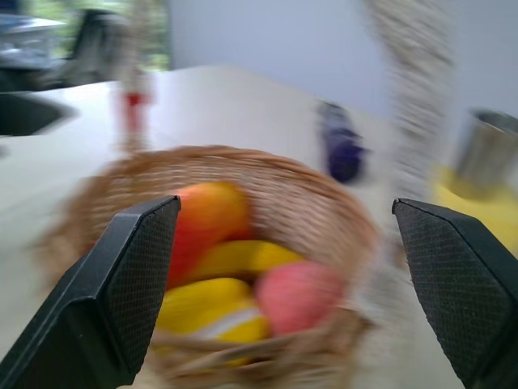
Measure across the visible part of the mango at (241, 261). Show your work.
Physical span ≈ 2.8 cm
Edge pixels: (240, 240), (242, 277)
Apparent span = √((242 − 240)² + (277 − 240)²) = 37 px
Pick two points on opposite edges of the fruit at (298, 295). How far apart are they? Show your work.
Physical span ≈ 5.3 cm
Edge pixels: (260, 308), (343, 281)
Apparent span = √((343 − 260)² + (308 − 281)²) = 87 px
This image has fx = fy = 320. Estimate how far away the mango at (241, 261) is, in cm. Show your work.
Depth = focal length × physical span ÷ apparent span = 320 × 2.8 ÷ 37 = 24.2 cm
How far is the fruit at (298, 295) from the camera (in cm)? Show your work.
Depth = focal length × physical span ÷ apparent span = 320 × 5.3 ÷ 87 = 19.5 cm
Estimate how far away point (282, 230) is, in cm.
28.1
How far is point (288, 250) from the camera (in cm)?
27.5
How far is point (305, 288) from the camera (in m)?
0.19
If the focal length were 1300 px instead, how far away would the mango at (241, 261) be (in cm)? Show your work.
Depth = focal length × physical span ÷ apparent span = 1300 × 2.8 ÷ 37 = 98.4 cm
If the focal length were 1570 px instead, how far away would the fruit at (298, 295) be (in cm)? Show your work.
Depth = focal length × physical span ÷ apparent span = 1570 × 5.3 ÷ 87 = 95.6 cm
